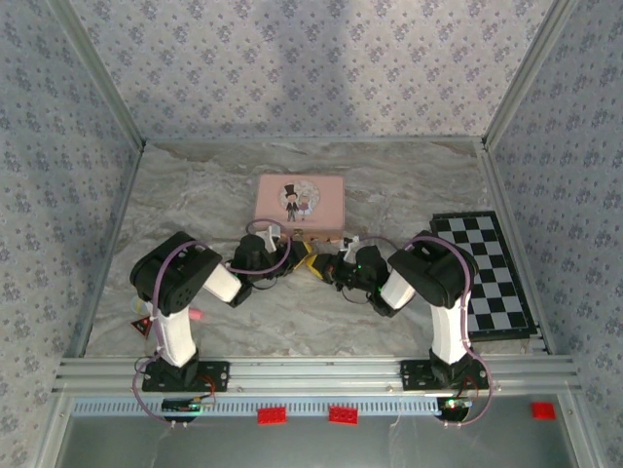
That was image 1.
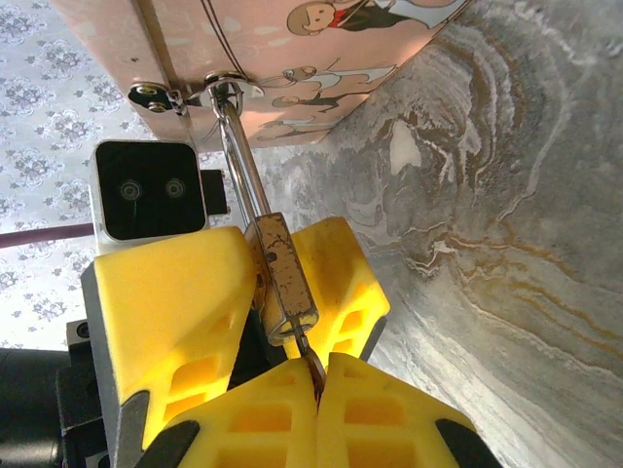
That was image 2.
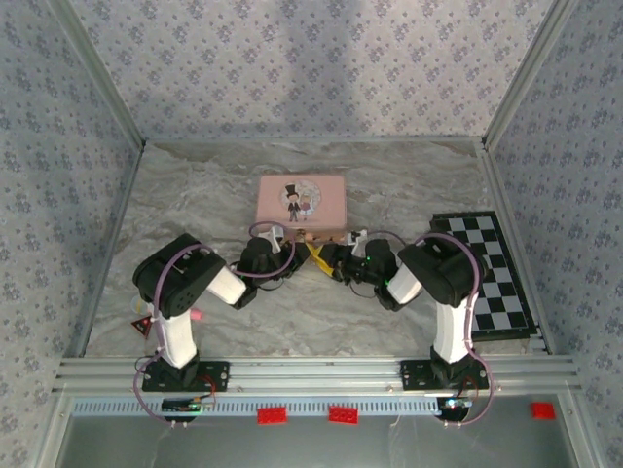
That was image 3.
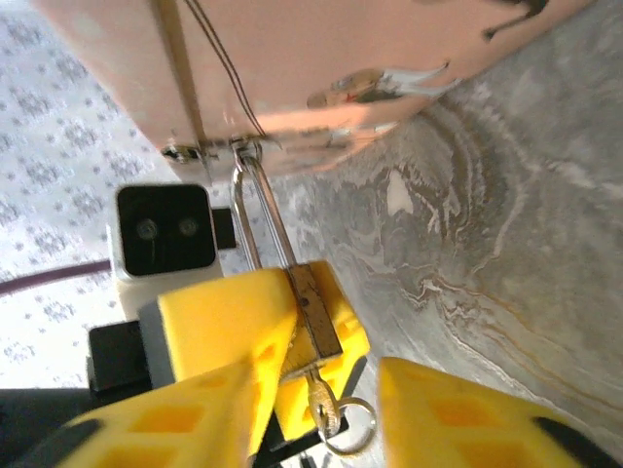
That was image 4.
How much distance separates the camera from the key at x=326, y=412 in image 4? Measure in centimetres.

12.1

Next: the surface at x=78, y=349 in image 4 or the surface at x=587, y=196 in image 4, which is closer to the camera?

surface at x=587, y=196 in image 4

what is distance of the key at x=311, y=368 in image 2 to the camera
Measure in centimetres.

8.4

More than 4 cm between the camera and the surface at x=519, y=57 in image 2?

Yes.

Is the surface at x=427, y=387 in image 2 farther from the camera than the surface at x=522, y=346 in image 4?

Yes.

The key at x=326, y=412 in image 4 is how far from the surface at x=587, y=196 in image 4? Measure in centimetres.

9.4

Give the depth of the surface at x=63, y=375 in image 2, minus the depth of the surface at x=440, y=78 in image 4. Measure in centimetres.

2.8

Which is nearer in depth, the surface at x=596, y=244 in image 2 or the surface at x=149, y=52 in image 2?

surface at x=596, y=244 in image 2

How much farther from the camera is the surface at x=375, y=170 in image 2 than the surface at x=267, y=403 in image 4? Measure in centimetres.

4.9

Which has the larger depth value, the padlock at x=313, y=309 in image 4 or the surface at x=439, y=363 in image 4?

surface at x=439, y=363 in image 4

